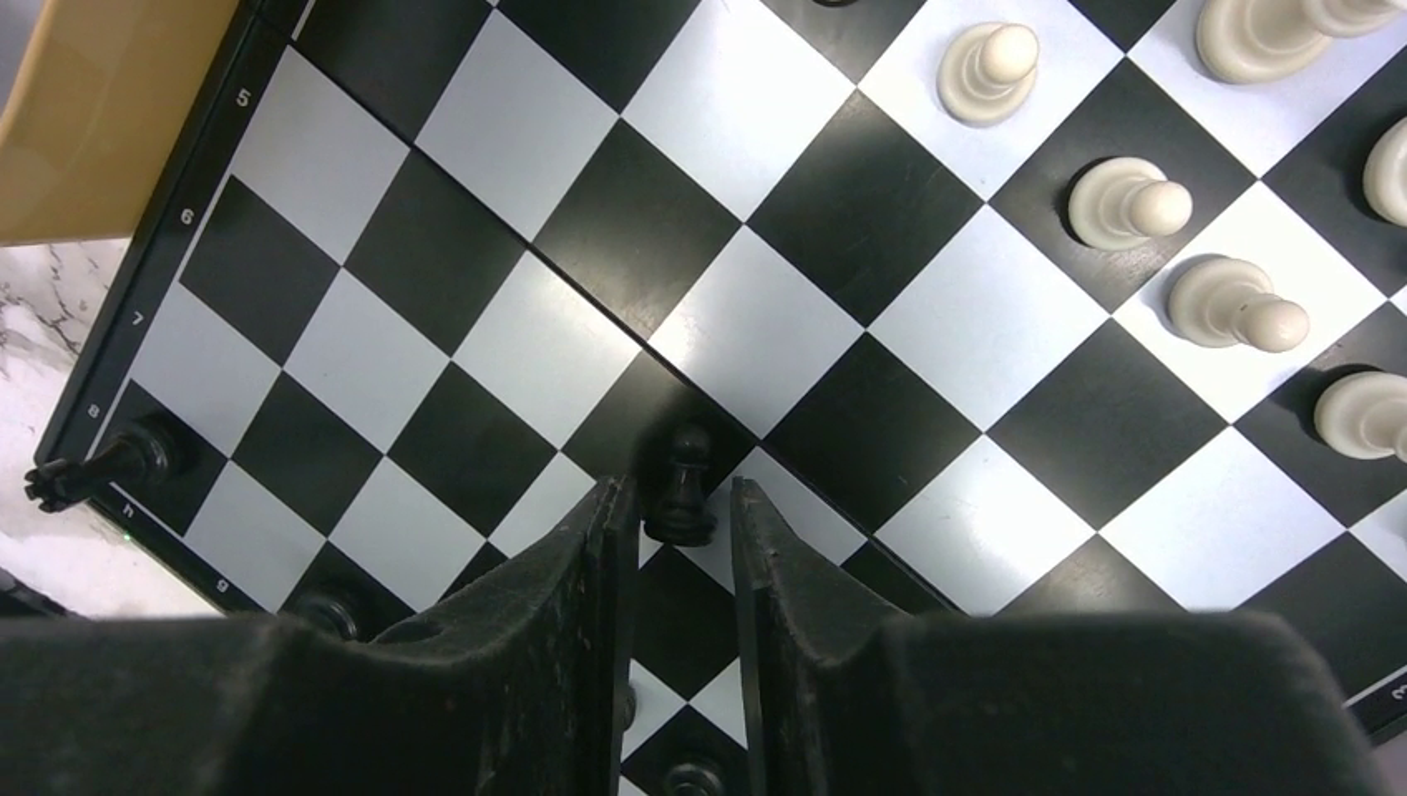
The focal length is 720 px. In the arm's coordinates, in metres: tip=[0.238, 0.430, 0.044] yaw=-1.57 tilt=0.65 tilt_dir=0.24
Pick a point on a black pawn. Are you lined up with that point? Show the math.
Black pawn: pixel (681, 523)
Spot straight below the gripper: (682, 493)
Error right in the picture ≈ 0.001 m
Error up in the picture ≈ -0.005 m
Picture right, in the arm's axes = (cos(yaw), sin(yaw)) = (cos(-1.57), sin(-1.57)) = (0.001, -1.000)
Picture up, in the arm's axes = (-sin(yaw), cos(yaw)) = (1.000, 0.001)
Move = error right × picture right + error up × picture up = 0.001 × (0.001, -1.000) + (-0.005) × (1.000, 0.001) = (-0.005, -0.001) m
Target = tip + move = (0.238, 0.430) + (-0.005, -0.001) = (0.233, 0.429) m
Distance to move = √((-0.005)² + (-0.001)²) = 0.005 m
Lined up (within 0.02 m)? 0.005 < 0.02, so yes
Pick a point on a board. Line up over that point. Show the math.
Board: pixel (540, 231)
Spot straight below the gripper: (682, 493)
Error right in the picture ≈ -0.030 m
Error up in the picture ≈ 0.053 m
Picture right, in the arm's axes = (cos(yaw), sin(yaw)) = (cos(-1.57), sin(-1.57)) = (0.001, -1.000)
Picture up, in the arm's axes = (-sin(yaw), cos(yaw)) = (1.000, 0.001)
Move = error right × picture right + error up × picture up = -0.030 × (0.001, -1.000) + 0.053 × (1.000, 0.001) = (0.053, 0.030) m
Target = tip + move = (0.238, 0.430) + (0.053, 0.030) = (0.291, 0.460) m
Distance to move = √(0.053² + 0.030²) = 0.061 m
Already lined up (within 0.02 m)? 0.061 ≥ 0.02, so no
